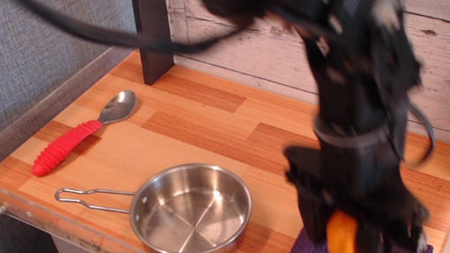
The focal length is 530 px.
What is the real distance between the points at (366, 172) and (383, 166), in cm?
1.9
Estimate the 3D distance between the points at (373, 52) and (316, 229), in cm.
15.0
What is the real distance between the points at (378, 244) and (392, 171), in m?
0.045
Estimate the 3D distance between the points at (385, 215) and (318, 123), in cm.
6.9
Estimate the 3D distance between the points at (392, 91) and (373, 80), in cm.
1.1
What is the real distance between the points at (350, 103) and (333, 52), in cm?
2.9
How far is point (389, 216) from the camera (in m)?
0.305
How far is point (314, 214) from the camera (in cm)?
34.3
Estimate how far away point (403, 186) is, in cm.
30.6
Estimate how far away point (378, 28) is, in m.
0.226
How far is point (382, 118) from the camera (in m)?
0.282
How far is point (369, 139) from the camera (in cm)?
27.2
